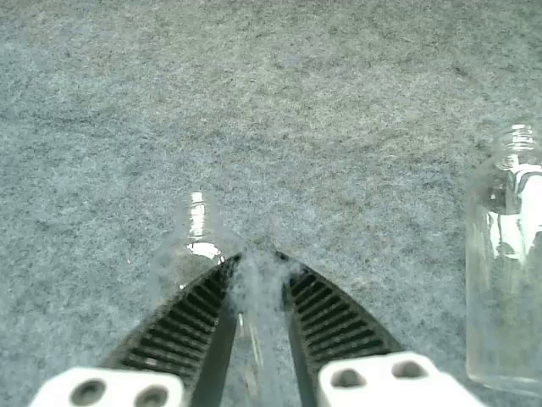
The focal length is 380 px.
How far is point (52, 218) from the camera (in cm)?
18.8
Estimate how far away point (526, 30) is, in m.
0.235
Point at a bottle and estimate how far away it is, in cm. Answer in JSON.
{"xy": [505, 188], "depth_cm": 18.4}
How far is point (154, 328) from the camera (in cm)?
9.3
